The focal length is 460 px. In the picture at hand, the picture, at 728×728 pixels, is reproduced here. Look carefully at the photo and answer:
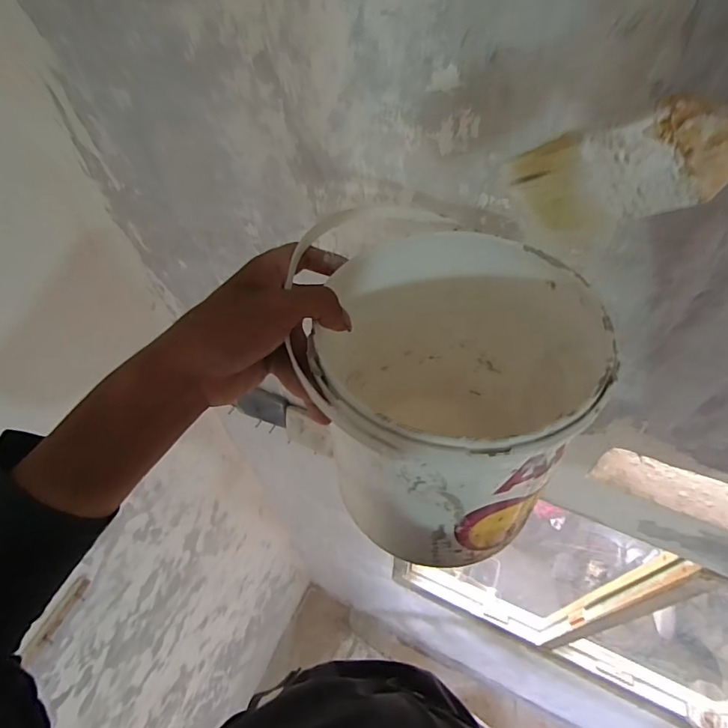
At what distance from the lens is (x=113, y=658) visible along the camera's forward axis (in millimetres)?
994

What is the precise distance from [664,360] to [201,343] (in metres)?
0.39

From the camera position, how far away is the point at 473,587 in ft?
4.67

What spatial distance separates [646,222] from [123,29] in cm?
45.1

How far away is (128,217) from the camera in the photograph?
23.50 inches

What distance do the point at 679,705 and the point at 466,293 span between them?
1.49m

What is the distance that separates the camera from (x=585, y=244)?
0.36m

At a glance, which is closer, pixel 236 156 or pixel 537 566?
pixel 236 156

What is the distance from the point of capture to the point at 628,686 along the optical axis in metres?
1.27

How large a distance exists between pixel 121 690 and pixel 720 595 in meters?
2.33

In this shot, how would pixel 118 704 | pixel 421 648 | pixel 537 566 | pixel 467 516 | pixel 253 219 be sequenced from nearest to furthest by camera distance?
pixel 467 516
pixel 253 219
pixel 118 704
pixel 421 648
pixel 537 566

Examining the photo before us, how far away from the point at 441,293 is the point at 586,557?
2.28 meters

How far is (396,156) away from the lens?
37.4 centimetres

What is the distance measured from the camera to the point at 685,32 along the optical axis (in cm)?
24.6

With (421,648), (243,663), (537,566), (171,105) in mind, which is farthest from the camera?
(537,566)

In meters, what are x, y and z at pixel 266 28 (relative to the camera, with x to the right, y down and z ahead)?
(-0.073, -0.250, 0.343)

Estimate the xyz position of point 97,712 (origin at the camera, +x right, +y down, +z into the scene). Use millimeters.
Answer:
(-585, 766, 1008)

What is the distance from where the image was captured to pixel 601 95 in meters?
0.28

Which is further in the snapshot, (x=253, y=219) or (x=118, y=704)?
(x=118, y=704)

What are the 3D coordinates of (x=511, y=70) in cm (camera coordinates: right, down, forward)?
(9.4, -18.8, 29.3)

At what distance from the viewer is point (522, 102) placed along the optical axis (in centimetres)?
30.5

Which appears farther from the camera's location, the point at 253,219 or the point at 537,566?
the point at 537,566

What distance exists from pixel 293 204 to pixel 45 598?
0.38 metres
